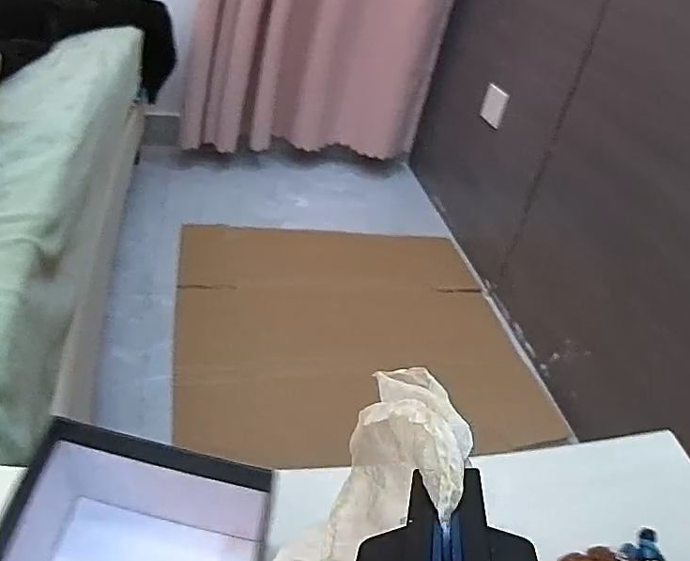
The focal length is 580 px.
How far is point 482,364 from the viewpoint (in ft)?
3.603

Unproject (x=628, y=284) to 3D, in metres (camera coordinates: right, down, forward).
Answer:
(0.460, 0.000, 0.864)

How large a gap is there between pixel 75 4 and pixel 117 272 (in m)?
0.557

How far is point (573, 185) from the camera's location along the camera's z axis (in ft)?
3.365

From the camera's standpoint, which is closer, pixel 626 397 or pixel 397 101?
pixel 626 397

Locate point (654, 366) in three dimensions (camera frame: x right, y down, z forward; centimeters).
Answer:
(47.4, 12.8, 79.2)

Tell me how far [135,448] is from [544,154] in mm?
1071

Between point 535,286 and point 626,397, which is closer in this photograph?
point 626,397

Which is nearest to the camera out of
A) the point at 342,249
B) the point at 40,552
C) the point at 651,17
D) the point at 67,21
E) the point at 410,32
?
the point at 40,552

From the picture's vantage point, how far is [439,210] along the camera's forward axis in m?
1.595

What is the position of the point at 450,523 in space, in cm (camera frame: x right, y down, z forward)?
(1.9, 4.5, 10.0)

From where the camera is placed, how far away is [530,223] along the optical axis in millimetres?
1155

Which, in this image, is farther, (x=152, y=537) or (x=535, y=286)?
(x=535, y=286)

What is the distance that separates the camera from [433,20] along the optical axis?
1.488 metres

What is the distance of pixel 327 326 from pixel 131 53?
0.664 m

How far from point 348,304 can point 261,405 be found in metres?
0.336

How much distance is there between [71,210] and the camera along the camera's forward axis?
23.37 inches

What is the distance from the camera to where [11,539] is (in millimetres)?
185

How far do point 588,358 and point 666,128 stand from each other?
16.77 inches

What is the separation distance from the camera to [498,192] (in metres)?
1.285

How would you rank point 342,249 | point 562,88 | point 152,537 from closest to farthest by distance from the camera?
1. point 152,537
2. point 562,88
3. point 342,249

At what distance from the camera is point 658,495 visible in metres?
0.312

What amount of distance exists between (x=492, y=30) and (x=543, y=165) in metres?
0.462
